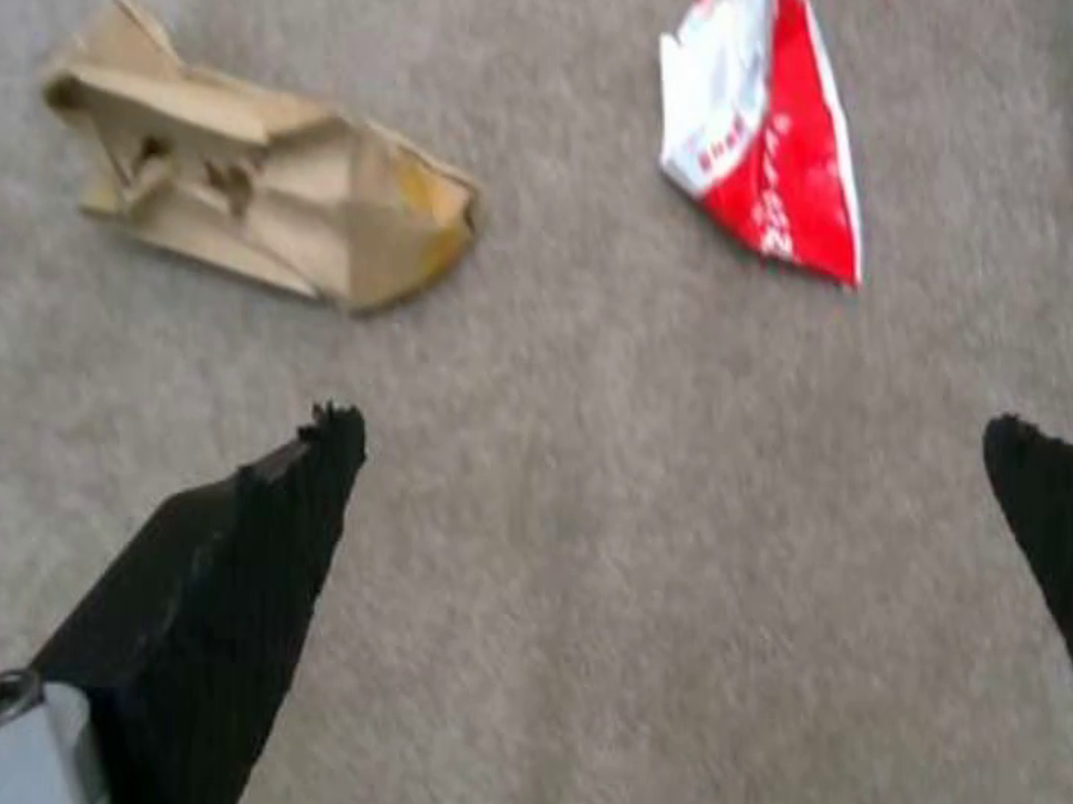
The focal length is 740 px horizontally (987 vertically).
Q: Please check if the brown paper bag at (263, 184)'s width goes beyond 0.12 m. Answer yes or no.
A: No.
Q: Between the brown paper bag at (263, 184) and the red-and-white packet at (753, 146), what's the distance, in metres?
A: Roughly 0.220 m.
